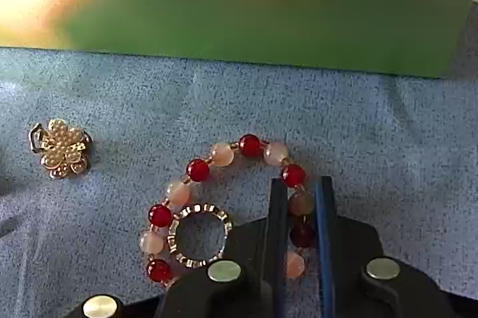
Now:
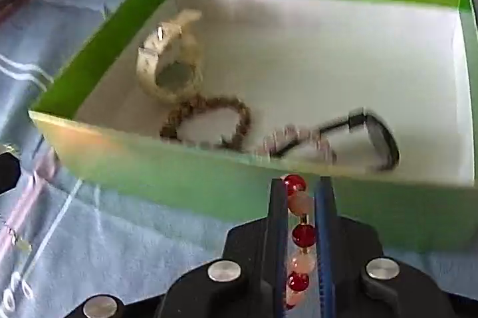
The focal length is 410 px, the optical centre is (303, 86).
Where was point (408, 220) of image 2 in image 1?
[356, 3]
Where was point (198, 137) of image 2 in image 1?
out of view
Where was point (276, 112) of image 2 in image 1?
out of view
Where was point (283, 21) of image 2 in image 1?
out of view
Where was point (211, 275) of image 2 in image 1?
on the gripper
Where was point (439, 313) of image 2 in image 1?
on the gripper
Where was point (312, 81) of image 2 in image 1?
out of view
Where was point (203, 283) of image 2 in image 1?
on the gripper
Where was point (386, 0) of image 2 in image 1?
out of view
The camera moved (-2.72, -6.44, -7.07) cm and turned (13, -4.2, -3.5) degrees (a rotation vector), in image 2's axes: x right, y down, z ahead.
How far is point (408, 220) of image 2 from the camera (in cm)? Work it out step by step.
In image 1: (356, 3)
Lens distortion: too large to triangulate
Depth by eye ≈ 19.7 cm
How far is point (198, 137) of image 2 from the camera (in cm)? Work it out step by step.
In image 1: out of view, so can't triangulate
Depth by eye ≈ 29.5 cm
